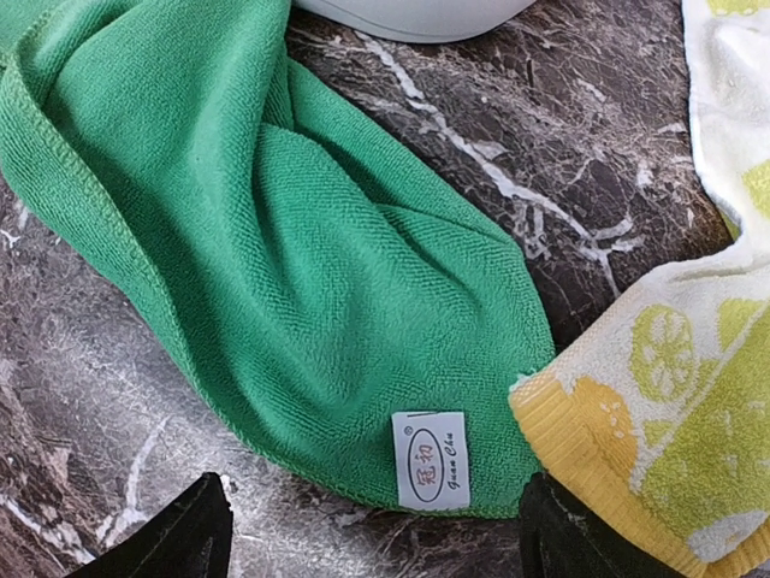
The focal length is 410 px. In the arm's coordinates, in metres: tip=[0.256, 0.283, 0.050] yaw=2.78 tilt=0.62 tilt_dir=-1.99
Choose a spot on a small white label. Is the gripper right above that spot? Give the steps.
Small white label: pixel (431, 450)
Spot straight below the gripper: (372, 462)
Offset right in the image ≈ 0.020 m
Offset up in the image ≈ 0.003 m
Image right, in the arm's axes = (cos(yaw), sin(yaw)) = (cos(2.78), sin(2.78)) = (-0.935, 0.354)
Image up, in the arm's axes = (-sin(yaw), cos(yaw)) = (-0.354, -0.935)
Move = offset right × image right + offset up × image up = 0.020 × (-0.935, 0.354) + 0.003 × (-0.354, -0.935) = (-0.020, 0.004) m
Goal = tip + move = (0.256, 0.283) + (-0.020, 0.004) = (0.236, 0.287) m
Length of the move = √((-0.020)² + 0.004²) = 0.02040 m
Lined up (within 0.02 m)? 0.02040 ≥ 0.02, so no
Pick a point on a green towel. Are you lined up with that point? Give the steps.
Green towel: pixel (327, 292)
Spot straight below the gripper: (372, 462)
Offset right in the image ≈ -0.014 m
Offset up in the image ≈ 0.058 m
Image right, in the arm's axes = (cos(yaw), sin(yaw)) = (cos(2.78), sin(2.78)) = (-0.935, 0.354)
Image up, in the arm's axes = (-sin(yaw), cos(yaw)) = (-0.354, -0.935)
Move = offset right × image right + offset up × image up = -0.014 × (-0.935, 0.354) + 0.058 × (-0.354, -0.935) = (-0.007, -0.059) m
Goal = tip + move = (0.256, 0.283) + (-0.007, -0.059) = (0.249, 0.224) m
Length of the move = √((-0.007)² + (-0.059)²) = 0.059 m
Lined up (within 0.02 m)? 0.059 ≥ 0.02, so no
